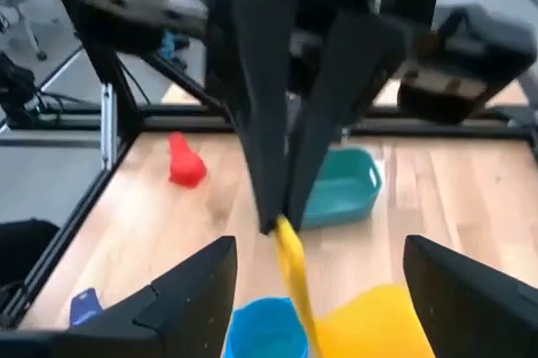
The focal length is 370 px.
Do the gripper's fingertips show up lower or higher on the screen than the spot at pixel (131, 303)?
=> Higher.
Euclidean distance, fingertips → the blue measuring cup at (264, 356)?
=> 14 inches.
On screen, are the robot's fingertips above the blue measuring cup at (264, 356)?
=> Yes.
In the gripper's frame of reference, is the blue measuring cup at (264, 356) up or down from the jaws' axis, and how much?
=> Down: 10 inches.
